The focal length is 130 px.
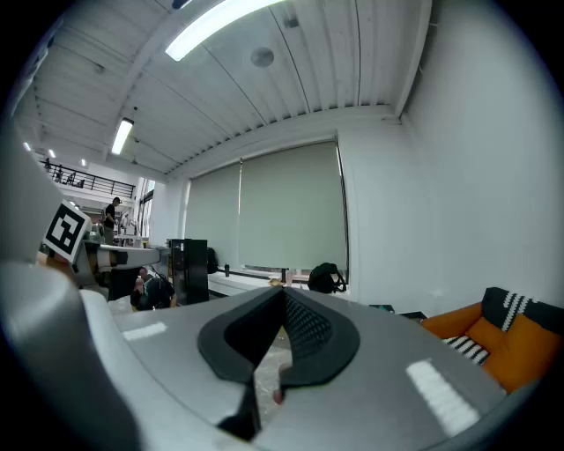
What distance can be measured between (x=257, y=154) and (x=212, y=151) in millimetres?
1041

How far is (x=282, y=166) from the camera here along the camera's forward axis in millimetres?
2048

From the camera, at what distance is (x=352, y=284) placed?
4.481ft

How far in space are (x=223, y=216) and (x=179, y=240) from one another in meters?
0.96

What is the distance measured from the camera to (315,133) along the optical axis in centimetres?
176.6

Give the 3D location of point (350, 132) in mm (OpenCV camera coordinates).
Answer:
(902, -1271, 1528)

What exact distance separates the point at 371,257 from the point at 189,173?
387.2 centimetres

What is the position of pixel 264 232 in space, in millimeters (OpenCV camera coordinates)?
(-318, 128, 2047)

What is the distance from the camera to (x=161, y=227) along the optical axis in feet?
9.78

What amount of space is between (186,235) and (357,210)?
138.05 inches

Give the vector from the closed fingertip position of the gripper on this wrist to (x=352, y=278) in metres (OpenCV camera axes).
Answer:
(0.783, 0.578, 1.264)

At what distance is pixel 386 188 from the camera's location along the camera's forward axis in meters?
1.33

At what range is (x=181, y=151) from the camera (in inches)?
89.63

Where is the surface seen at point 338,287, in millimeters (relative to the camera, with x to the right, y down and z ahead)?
(684, 816, 1542)

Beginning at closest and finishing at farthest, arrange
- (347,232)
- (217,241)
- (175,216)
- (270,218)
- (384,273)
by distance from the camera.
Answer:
(384,273) → (347,232) → (270,218) → (217,241) → (175,216)

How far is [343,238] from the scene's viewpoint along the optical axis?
1662 millimetres

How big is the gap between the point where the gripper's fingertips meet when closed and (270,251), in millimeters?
1924

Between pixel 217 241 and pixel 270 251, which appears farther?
pixel 217 241

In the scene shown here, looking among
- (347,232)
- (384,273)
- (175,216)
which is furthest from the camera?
(175,216)

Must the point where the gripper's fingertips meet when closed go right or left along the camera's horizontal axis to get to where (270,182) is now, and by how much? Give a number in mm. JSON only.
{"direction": "left", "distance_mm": 224}

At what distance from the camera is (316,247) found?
176.7 centimetres

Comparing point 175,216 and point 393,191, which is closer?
point 393,191

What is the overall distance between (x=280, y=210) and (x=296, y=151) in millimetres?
1003

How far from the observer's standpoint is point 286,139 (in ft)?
6.28

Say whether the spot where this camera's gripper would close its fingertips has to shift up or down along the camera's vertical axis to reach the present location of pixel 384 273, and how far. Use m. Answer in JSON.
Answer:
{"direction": "down", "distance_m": 0.508}

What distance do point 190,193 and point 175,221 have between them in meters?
0.79
